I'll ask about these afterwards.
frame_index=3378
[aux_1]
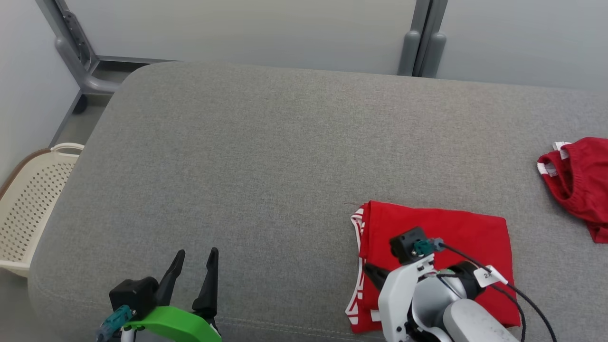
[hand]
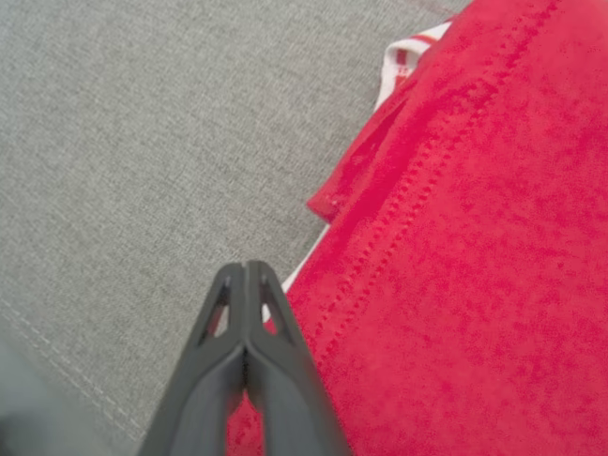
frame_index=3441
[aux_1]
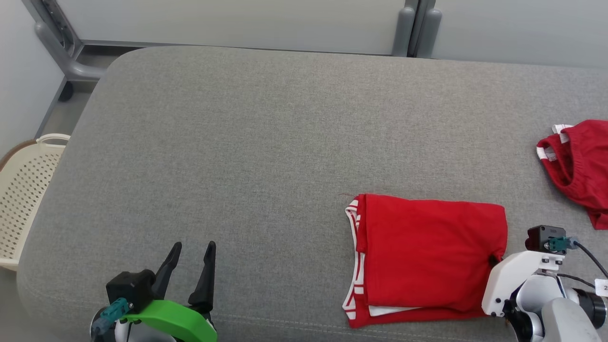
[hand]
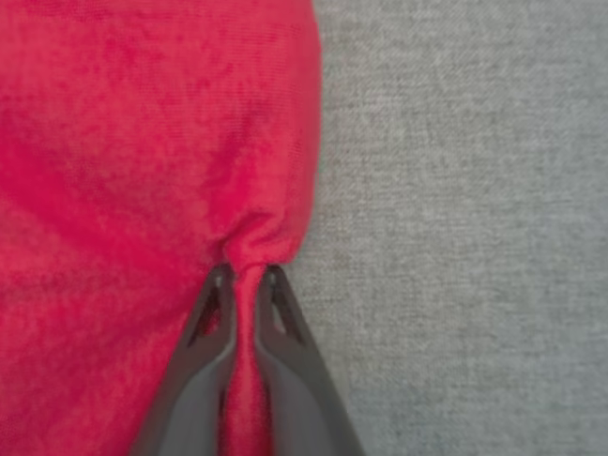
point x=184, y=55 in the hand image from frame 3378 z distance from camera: 0.189 m
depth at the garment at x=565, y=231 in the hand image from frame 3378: 0.153 m
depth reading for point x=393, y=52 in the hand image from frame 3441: 0.113 m
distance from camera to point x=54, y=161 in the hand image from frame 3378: 0.179 m
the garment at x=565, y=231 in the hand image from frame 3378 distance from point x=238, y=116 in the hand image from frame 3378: 0.116 m
